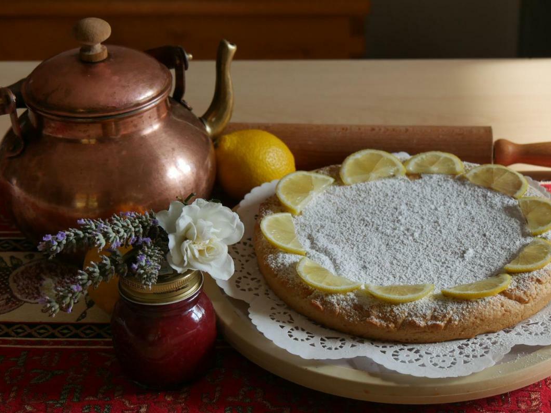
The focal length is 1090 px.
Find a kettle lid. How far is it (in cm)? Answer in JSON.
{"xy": [95, 78], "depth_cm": 87.5}
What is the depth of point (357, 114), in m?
1.24
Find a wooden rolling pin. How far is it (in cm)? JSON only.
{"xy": [425, 139], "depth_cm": 106.7}
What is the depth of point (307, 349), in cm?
81.2
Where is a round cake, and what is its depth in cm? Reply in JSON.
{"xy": [414, 254], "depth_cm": 89.2}
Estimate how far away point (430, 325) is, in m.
0.81
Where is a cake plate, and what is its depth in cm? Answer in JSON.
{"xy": [391, 380], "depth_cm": 79.3}
